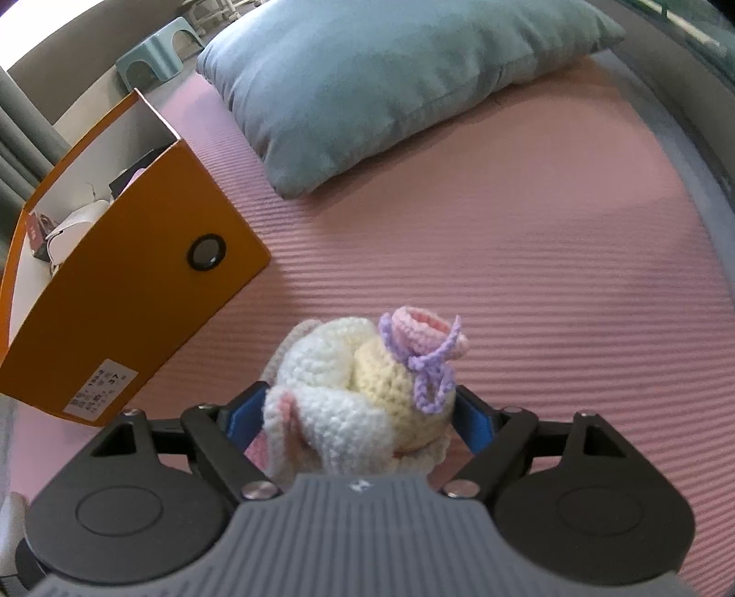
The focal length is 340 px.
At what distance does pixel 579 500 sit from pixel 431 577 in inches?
1.29

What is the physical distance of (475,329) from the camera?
0.18 meters

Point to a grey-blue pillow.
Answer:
[391, 83]

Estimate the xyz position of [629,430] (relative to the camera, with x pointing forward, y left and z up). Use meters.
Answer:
(0.132, -0.136, -0.064)

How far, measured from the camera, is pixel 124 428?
7.0 cm

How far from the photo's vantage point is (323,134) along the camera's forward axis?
0.21m

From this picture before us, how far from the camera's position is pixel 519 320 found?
6.77 inches

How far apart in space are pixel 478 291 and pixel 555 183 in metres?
0.11

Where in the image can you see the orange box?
(115, 312)

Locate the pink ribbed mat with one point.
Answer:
[528,276]

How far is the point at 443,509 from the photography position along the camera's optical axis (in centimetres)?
5.1

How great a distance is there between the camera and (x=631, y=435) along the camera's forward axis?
0.13 metres

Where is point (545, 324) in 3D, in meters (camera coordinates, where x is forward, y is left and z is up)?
(0.168, -0.094, -0.008)

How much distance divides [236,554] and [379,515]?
0.03 m

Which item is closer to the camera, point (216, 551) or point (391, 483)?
point (216, 551)

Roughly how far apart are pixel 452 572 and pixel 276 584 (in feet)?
0.08

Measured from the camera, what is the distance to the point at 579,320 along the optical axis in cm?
16.4

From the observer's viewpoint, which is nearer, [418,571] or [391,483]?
[418,571]

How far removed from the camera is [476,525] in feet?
0.15
